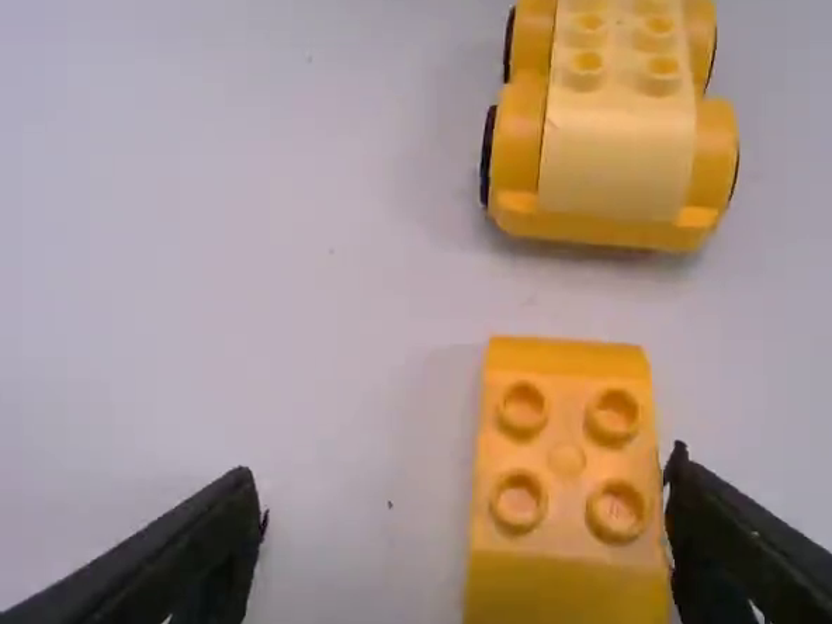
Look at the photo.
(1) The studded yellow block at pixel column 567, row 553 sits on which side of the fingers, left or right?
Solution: Right
